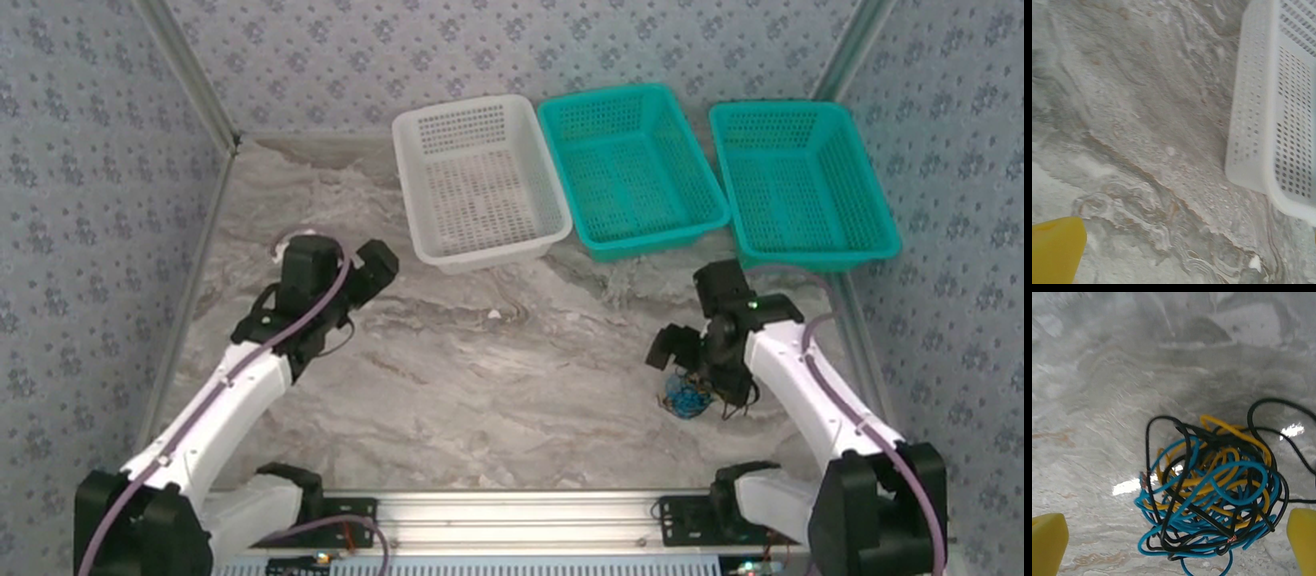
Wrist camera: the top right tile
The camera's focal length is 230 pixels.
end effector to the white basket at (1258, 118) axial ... 13.8 centimetres
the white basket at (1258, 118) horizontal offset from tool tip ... 5.6 centimetres right
